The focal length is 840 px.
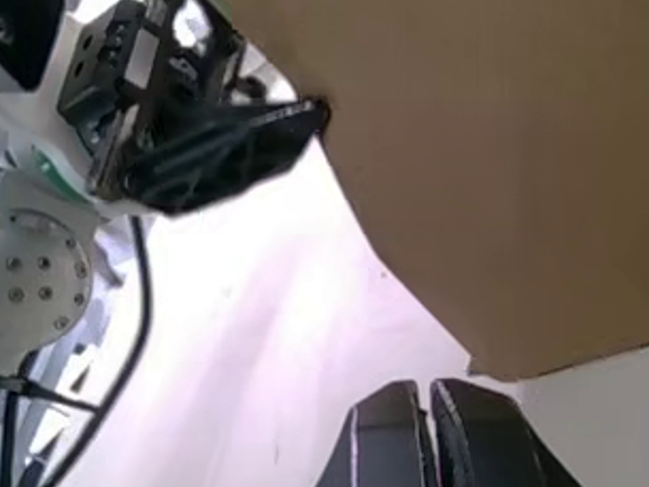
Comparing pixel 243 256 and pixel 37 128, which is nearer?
pixel 37 128

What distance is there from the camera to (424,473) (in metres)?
0.073

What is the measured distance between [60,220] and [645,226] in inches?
8.41

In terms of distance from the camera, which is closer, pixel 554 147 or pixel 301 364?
pixel 554 147

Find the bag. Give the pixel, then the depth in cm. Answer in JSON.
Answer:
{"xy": [645, 37], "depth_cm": 14.4}

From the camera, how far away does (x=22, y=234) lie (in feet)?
0.998

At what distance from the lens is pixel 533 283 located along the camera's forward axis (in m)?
0.199

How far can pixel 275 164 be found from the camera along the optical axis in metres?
0.241

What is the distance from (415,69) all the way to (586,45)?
3.5cm

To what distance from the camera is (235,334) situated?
1.353 feet

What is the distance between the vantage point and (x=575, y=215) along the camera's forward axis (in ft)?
0.592

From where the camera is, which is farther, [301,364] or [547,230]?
[301,364]

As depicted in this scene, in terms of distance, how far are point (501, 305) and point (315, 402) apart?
117 mm

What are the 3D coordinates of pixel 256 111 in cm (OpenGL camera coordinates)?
(-1.8, 3.4, -22.7)

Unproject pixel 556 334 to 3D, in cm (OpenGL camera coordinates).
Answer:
(5.7, -2.3, -20.6)

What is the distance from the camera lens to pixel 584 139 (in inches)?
6.50

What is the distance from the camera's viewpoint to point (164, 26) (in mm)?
263
